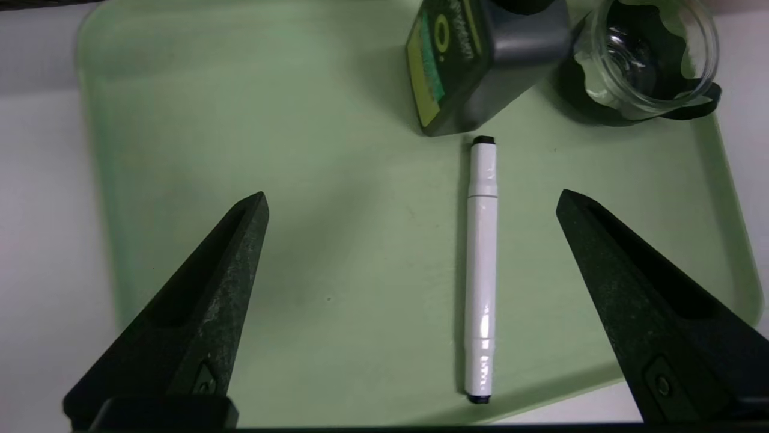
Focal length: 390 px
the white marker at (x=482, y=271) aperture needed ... 17mm
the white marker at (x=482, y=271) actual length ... 150mm
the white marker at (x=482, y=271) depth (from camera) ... 218mm
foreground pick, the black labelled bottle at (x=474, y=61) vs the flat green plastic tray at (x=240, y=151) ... The black labelled bottle
